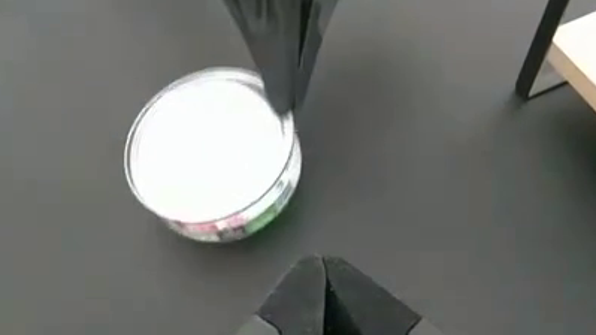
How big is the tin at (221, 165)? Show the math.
Real span ≈ 8.9 cm
Opposite edges: (160, 93), (269, 222)
Span in pixels = √((269 − 160)² + (222 − 93)²) = 169 px
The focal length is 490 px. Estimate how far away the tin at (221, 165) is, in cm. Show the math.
Depth = focal length × real span / span in pixels = 490 × 8.9 / 169 = 25.8 cm
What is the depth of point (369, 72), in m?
0.309
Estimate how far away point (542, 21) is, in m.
0.244
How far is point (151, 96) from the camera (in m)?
0.319
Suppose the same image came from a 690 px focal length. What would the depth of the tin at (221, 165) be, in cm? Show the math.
Depth = focal length × real span / span in pixels = 690 × 8.9 / 169 = 36.3 cm
